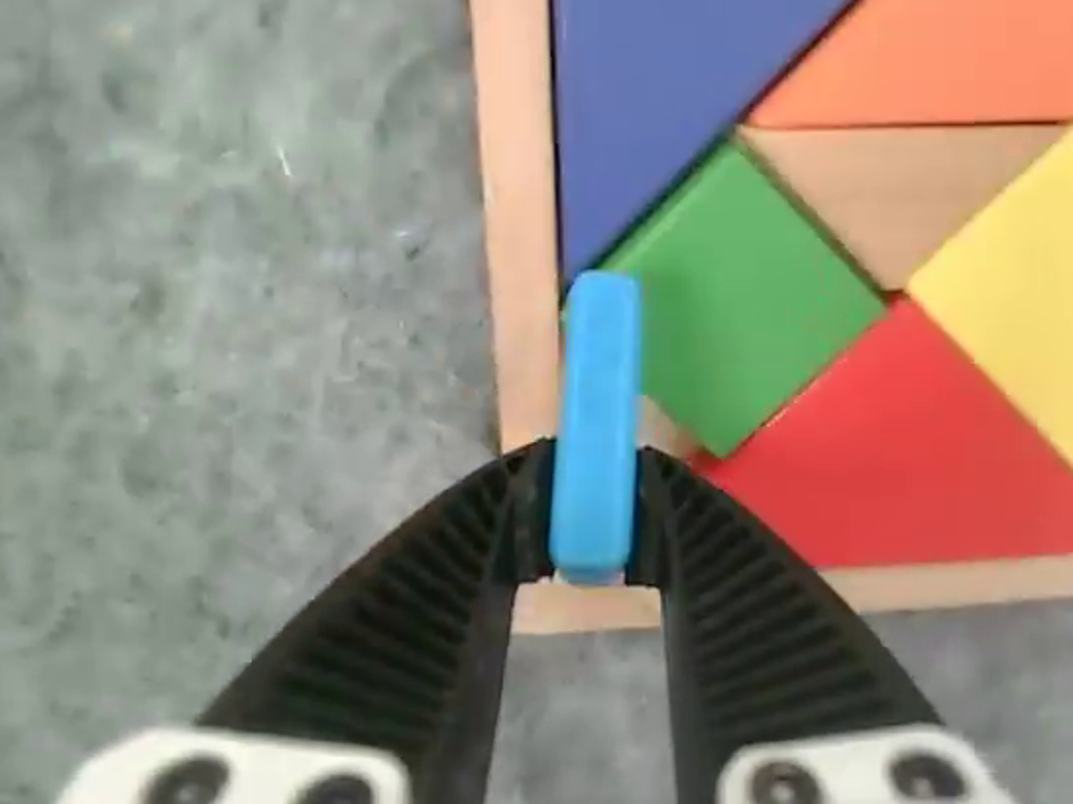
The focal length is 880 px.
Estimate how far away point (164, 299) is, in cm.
13.5
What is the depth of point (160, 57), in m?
0.124
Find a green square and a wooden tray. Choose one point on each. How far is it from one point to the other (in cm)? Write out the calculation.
Green square: at (757, 293), depth ≈ 13.7 cm
Wooden tray: at (508, 156), depth ≈ 12.7 cm
Gap in the image plane ≈ 4.2 cm
Depth gap = 13.7 − 12.7 = 1.0 cm
Total distance = √(gap in the image plane² + depth gap²) = √(4.2² + 1.0²) = 4.3 cm
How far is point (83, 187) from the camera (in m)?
0.128
